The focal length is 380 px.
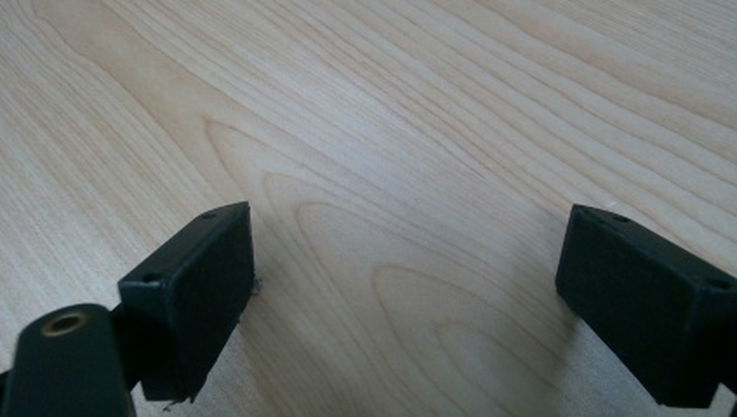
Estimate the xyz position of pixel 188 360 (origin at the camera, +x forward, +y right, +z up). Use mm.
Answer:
(63, -30, -26)

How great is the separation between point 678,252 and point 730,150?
0.089m

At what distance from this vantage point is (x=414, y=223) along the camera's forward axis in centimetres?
11.1

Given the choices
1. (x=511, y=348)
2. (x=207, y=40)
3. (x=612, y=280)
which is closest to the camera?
(x=612, y=280)

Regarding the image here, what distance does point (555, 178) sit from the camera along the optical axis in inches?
4.62

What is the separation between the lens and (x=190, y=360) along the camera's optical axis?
6.3 centimetres

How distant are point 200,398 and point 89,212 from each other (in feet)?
0.218

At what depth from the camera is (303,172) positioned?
0.390 feet

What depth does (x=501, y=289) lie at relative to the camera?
0.101 metres

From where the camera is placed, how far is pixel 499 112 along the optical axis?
130 mm

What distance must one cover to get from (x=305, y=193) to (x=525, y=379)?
7.8cm

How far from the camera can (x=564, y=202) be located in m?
0.113

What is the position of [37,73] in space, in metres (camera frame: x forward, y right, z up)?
(0.140, -0.123, 0.050)

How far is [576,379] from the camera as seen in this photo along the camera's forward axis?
0.091 metres

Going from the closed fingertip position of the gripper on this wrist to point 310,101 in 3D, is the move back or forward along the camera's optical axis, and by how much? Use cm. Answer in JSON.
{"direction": "forward", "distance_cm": 2.0}

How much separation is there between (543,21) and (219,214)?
146 mm

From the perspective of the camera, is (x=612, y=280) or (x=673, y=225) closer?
(x=612, y=280)

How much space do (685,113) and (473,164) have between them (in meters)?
0.078

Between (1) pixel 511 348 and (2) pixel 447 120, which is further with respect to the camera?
(2) pixel 447 120

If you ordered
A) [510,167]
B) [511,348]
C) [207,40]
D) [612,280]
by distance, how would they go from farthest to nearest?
[207,40]
[510,167]
[511,348]
[612,280]

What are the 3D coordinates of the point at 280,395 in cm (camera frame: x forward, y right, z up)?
(9.0, -2.1, -4.5)

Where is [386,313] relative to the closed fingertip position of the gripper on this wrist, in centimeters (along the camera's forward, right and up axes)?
(-1.4, -0.4, -2.1)

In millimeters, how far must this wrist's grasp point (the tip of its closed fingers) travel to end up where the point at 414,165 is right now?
22

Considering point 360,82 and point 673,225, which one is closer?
point 673,225

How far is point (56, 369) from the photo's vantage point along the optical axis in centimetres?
4.8

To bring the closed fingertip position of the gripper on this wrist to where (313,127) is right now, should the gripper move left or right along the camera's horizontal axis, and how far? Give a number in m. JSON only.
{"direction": "left", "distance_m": 0.027}

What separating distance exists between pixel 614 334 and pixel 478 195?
5.2 cm
